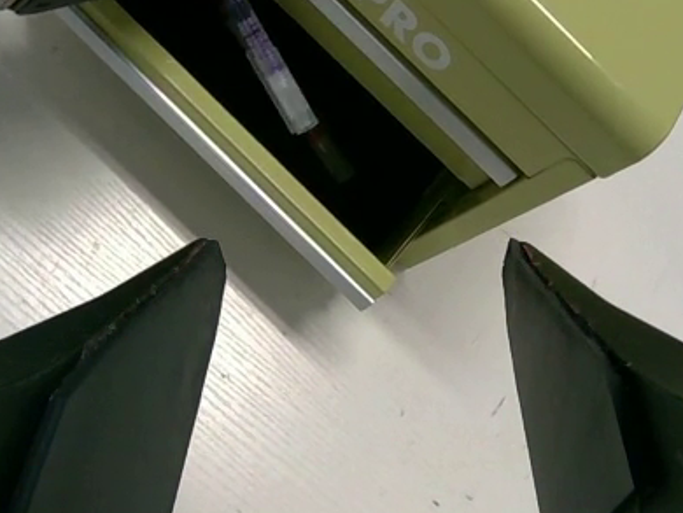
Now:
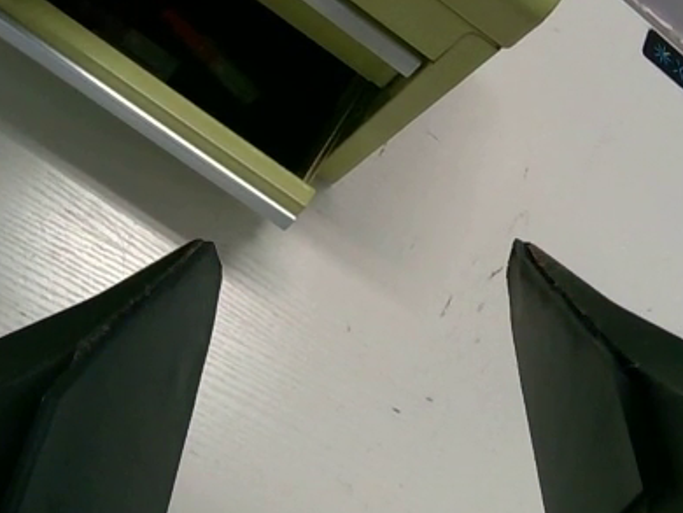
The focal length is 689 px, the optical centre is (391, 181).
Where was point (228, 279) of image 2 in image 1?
[295, 345]
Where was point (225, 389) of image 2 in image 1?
[277, 453]
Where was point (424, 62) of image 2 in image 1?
[519, 176]
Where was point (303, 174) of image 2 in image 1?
[386, 259]
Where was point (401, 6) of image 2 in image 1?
[508, 123]
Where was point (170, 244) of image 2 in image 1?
[249, 303]
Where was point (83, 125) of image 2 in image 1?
[189, 180]
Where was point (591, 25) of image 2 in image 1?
[674, 147]
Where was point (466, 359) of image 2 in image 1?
[512, 463]
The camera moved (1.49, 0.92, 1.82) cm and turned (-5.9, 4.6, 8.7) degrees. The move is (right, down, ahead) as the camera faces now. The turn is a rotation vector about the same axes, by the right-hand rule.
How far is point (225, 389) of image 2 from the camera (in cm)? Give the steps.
In image 1: (277, 453)
Lens distortion: small
With the camera's turn undone = (277, 453) rotated by (5.9, -4.6, -8.7) degrees = (261, 395)
Disparity in x = 261 - 225 = 36 px
Pixels from centre = 261 - 391 = -130 px
Depth = (focal length × move right - pixels from centre × move ahead) / disparity = (689 × 1.49 - (-130) × 1.82) / 36 = (1026.61 - (-236.6)) / 36 = 1263.21 / 36 = 35.1 cm
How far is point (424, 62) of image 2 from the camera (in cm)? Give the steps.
In image 1: (519, 176)
Lens distortion: small
With the camera's turn undone = (519, 176) rotated by (5.9, -4.6, -8.7) degrees = (456, 90)
Disparity in x = 456 - 424 = 32 px
Pixels from centre = 456 - 391 = 65 px
Depth = (focal length × move right - pixels from centre × move ahead) / disparity = (689 × 1.49 - 65 × 1.82) / 32 = (1026.61 - 118.3) / 32 = 908.31 / 32 = 28.4 cm
